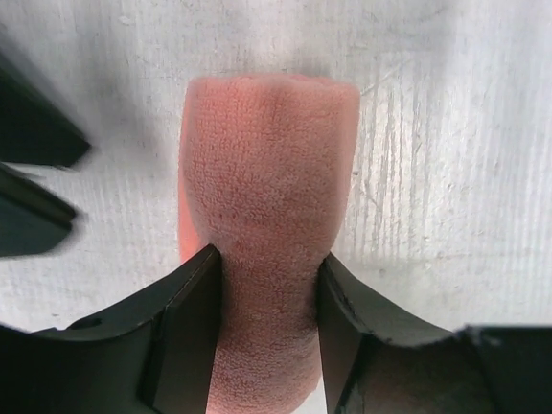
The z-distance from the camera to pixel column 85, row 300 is 18.6 centimeters.
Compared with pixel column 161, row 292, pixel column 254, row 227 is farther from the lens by 2.5 centimeters.
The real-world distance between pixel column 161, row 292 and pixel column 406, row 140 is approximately 11.8 centimeters.
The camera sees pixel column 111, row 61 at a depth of 15.6 centimeters.
